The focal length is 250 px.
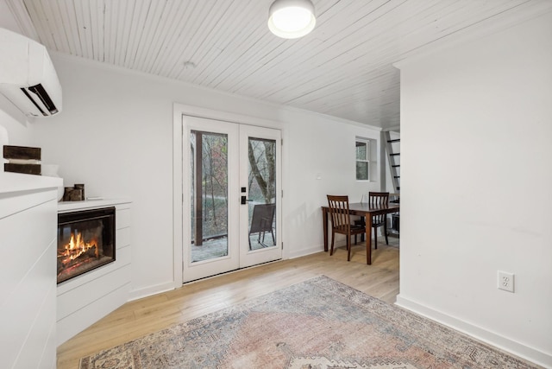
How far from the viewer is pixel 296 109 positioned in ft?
13.0

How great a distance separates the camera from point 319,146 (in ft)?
14.2

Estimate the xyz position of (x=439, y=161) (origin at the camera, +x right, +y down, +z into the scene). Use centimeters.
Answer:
(141, -20, 219)

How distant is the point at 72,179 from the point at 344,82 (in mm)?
2958

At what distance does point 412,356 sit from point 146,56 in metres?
3.23

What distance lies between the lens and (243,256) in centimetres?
346

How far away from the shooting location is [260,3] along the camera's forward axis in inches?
63.9

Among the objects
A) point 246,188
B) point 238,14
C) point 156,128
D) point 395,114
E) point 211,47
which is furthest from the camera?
point 395,114

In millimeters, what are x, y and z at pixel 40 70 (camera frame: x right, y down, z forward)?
(-1319, -637, 1413)

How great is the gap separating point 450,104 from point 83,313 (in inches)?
137

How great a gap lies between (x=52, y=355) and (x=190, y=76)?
254 cm

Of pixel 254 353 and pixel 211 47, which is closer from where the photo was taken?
pixel 254 353

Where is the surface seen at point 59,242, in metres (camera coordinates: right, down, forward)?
(-1.71, 0.46, 2.01)

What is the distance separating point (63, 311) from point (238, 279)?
166 cm

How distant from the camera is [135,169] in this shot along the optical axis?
8.64ft

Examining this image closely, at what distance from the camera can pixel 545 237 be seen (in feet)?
5.51

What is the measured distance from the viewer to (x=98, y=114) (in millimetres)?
2441

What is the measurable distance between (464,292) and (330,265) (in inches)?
68.5

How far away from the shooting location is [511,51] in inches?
71.0

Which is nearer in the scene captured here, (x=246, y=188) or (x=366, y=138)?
(x=246, y=188)

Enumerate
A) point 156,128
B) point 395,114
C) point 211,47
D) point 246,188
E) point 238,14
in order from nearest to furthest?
point 238,14, point 211,47, point 156,128, point 246,188, point 395,114

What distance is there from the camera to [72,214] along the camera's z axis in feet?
6.67

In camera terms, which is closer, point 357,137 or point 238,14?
point 238,14
